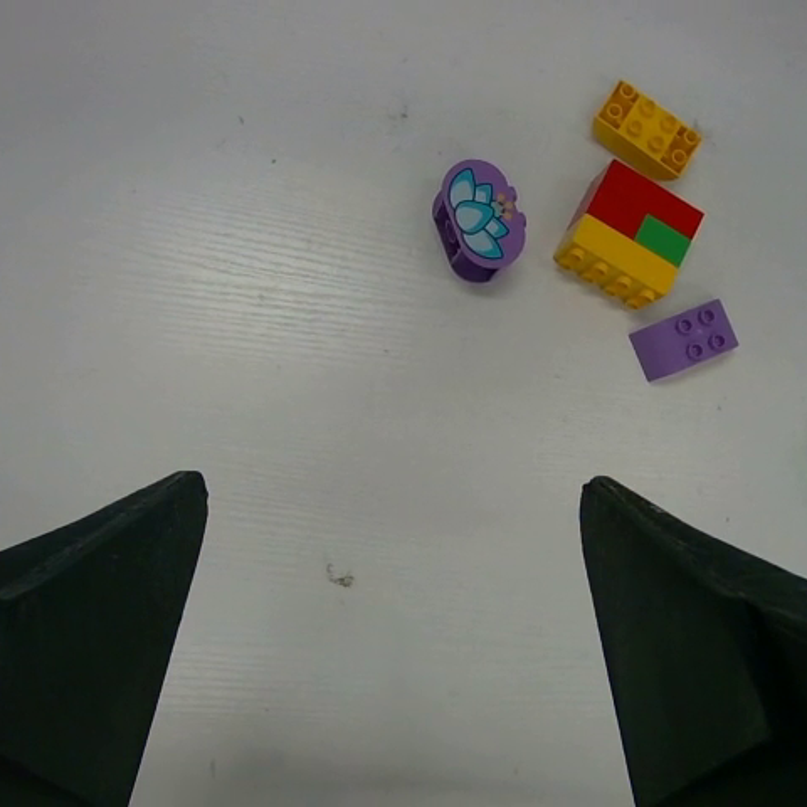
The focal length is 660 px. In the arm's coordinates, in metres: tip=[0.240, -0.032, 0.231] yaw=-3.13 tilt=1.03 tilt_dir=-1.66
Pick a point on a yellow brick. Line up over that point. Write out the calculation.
Yellow brick: at (638, 130)
Where the gripper would land: (335, 496)
Gap right in the picture ≈ 0.174 m
Gap up in the picture ≈ 0.218 m
Picture right, in the arm's axes = (cos(yaw), sin(yaw)) = (cos(-3.13), sin(-3.13)) = (-1.000, -0.012)
Picture up, in the arm's axes = (-sin(yaw), cos(yaw)) = (0.012, -1.000)
Move = gap right · picture right + gap up · picture up = 0.174 · (-1.000, -0.012) + 0.218 · (0.012, -1.000) = (-0.171, -0.220) m
Goal = tip + move = (0.240, -0.032) + (-0.171, -0.220) = (0.069, -0.252) m
Distance to move = √((-0.171)² + (-0.220)²) = 0.279 m
Lined up already (within 0.02 m)? 0.279 ≥ 0.02, so no
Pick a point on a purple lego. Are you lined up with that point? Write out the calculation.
Purple lego: at (479, 222)
Where the gripper would land: (335, 496)
Gap right in the picture ≈ 0.073 m
Gap up in the picture ≈ 0.147 m
Picture right, in the arm's axes = (cos(yaw), sin(yaw)) = (cos(-3.13), sin(-3.13)) = (-1.000, -0.012)
Picture up, in the arm's axes = (-sin(yaw), cos(yaw)) = (0.012, -1.000)
Move = gap right · picture right + gap up · picture up = 0.073 · (-1.000, -0.012) + 0.147 · (0.012, -1.000) = (-0.071, -0.148) m
Goal = tip + move = (0.240, -0.032) + (-0.071, -0.148) = (0.169, -0.180) m
Distance to move = √((-0.071)² + (-0.148)²) = 0.164 m
Lined up (within 0.02 m)? 0.164 ≥ 0.02, so no
